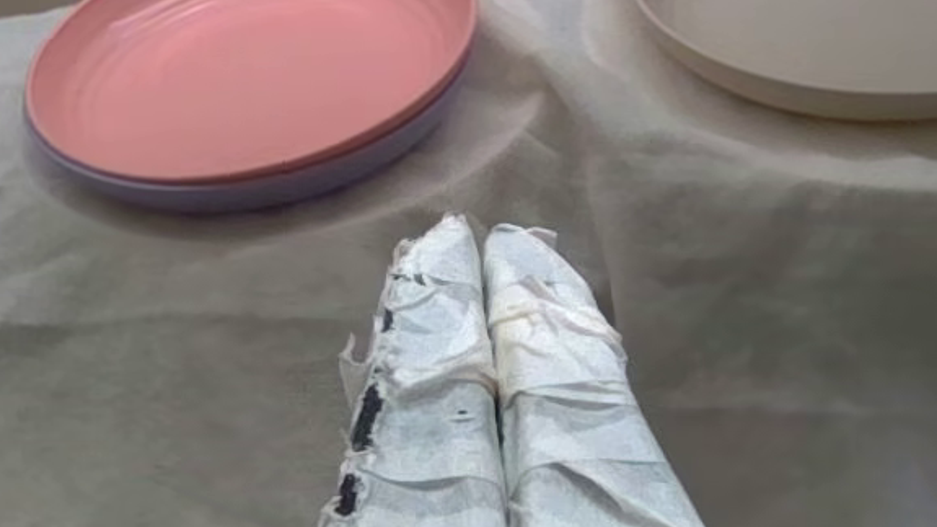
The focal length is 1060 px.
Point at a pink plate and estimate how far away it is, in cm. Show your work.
Position in the image: (269, 41)
Edges: (26, 95), (474, 11)
Span in pixels = √((474 - 26)² + (95 - 11)²) = 456 px
Actual span ≈ 19.7 cm
Distance from the camera = focal length · actual span / span in pixels = 1060 · 19.7 / 456 = 45.8 cm
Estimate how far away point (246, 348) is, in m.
0.389
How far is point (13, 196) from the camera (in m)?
0.435
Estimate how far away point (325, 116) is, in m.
0.444
